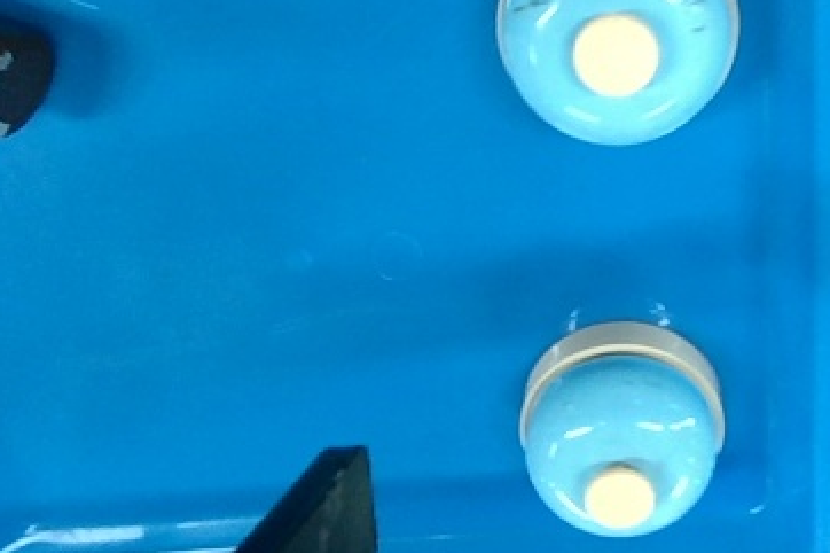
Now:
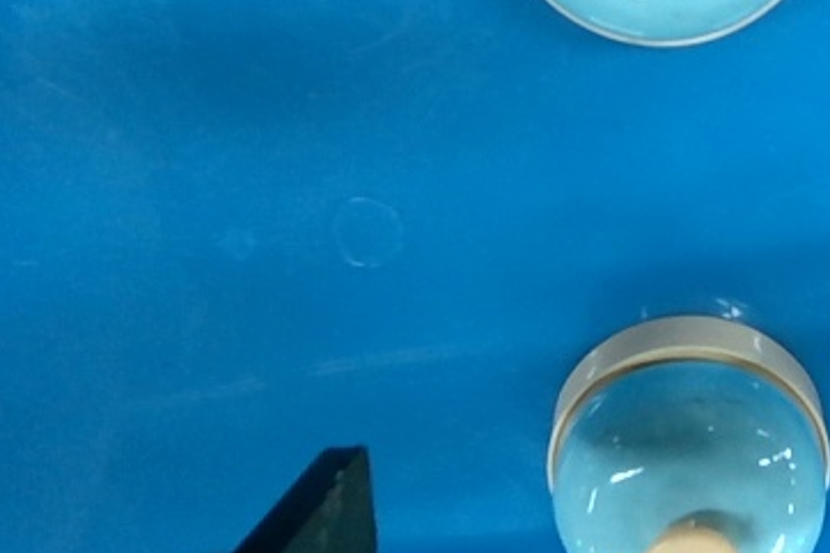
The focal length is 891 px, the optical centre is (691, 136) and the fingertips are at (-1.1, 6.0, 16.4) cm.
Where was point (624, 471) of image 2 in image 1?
[575, 431]
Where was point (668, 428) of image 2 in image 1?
[607, 402]
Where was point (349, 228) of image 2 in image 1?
[383, 252]
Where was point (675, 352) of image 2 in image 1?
[613, 348]
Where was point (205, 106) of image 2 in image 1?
[280, 164]
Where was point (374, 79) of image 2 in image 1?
[407, 150]
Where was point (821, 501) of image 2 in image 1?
[714, 453]
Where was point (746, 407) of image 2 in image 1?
[662, 388]
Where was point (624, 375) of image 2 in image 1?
[578, 364]
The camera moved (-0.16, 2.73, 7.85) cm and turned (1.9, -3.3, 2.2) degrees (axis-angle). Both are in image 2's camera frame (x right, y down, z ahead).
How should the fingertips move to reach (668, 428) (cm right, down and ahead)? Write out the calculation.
In image 1: (607, 402)
Lens distortion: small
Without the rotation = (607, 402) rotated by (-1.9, 3.3, -2.2) degrees = (669, 436)
Shift in y = 436 − 428 = 8 px, too small to triangulate
Depth ≈ 17.5 cm
Right of the camera = (x − centre x) × depth ÷ focal length = (668 − 691) × 17.5 ÷ 891 = -0.5 cm
Down from the camera = (y − centre y) × depth ÷ focal length = (428 − 136) × 17.5 ÷ 891 = 5.7 cm
Offset = (right, down, depth) − fingertips = (-0.5, 5.7, 17.5) − (-1.1, 6.0, 16.4) = (0.6, -0.3, 1.1) cm
Between the fingers? maybe
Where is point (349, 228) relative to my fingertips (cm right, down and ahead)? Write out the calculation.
In image 1: (383, 252)
Lens distortion: small
Without the rotation = (383, 252) rotated by (-1.9, 3.3, -2.2) degrees = (443, 290)
Shift in x = 443 − 349 = 94 px
Pixels from centre = 443 − 691 = -248 px
Depth = (focal length × move right − pixels from centre × move ahead) ÷ shift = (891 × (-0.16) − (-248) × 7.85) ÷ 94 = (-142.56 − (-1946.8)) ÷ 94 = 1804.24 ÷ 94 = 19.2 cm
Right of the camera = (x − centre x) × depth ÷ focal length = (349 − 691) × 19.2 ÷ 891 = -7.4 cm
Down from the camera = (y − centre y) × depth ÷ focal length = (228 − 136) × 19.2 ÷ 891 = 2.0 cm
Offset = (right, down, depth) − fingertips = (-7.4, 2.0, 19.2) − (-1.1, 6.0, 16.4) = (-6.3, -4.0, 2.8) cm
Between the fingers? no
